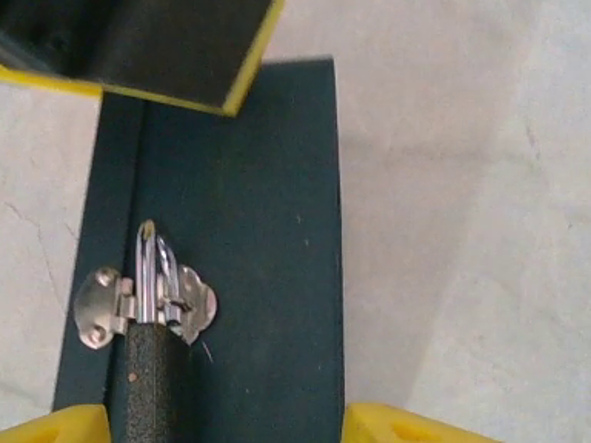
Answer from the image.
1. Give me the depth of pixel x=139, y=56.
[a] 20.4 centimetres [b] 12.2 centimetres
[b]
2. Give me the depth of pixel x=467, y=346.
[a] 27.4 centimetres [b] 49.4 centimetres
[a]
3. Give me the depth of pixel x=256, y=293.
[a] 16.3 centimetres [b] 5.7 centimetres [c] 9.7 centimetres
[a]
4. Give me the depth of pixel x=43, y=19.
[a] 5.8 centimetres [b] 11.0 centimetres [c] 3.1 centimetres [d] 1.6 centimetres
[b]
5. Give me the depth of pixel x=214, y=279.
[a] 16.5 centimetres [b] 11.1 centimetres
[a]
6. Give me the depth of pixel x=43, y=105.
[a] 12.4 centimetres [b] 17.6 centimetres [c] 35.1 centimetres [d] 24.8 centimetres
[c]
